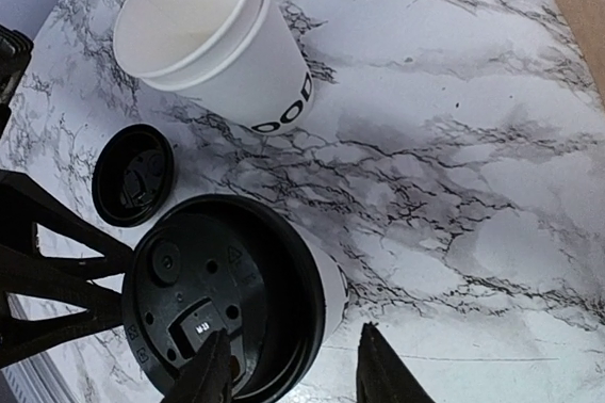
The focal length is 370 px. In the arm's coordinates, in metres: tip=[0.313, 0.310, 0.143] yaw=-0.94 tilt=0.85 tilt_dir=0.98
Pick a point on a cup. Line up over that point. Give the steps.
Cup: pixel (218, 51)
Where the gripper would land: (316, 336)
Error right in the picture ≈ -0.039 m
Error up in the picture ≈ 0.114 m
Picture right, in the arm's axes = (cos(yaw), sin(yaw)) = (cos(-0.94), sin(-0.94)) = (0.590, -0.808)
Picture up, in the arm's axes = (-sin(yaw), cos(yaw)) = (0.808, 0.590)
Move = error right · picture right + error up · picture up = -0.039 · (0.590, -0.808) + 0.114 · (0.808, 0.590) = (0.069, 0.099) m
Goal = tip + move = (0.313, 0.310) + (0.069, 0.099) = (0.382, 0.409) m
Distance to move = √(0.069² + 0.099²) = 0.121 m
Already lined up (within 0.02 m)? 0.121 ≥ 0.02, so no
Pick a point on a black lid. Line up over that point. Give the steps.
Black lid: pixel (133, 174)
Where the gripper would land: (316, 336)
Error right in the picture ≈ -0.198 m
Error up in the picture ≈ 0.107 m
Picture right, in the arm's axes = (cos(yaw), sin(yaw)) = (cos(-0.94), sin(-0.94)) = (0.590, -0.808)
Picture up, in the arm's axes = (-sin(yaw), cos(yaw)) = (0.808, 0.590)
Move = error right · picture right + error up · picture up = -0.198 · (0.590, -0.808) + 0.107 · (0.808, 0.590) = (-0.030, 0.223) m
Goal = tip + move = (0.313, 0.310) + (-0.030, 0.223) = (0.283, 0.533) m
Distance to move = √((-0.030)² + 0.223²) = 0.225 m
Already lined up (within 0.02 m)? 0.225 ≥ 0.02, so no
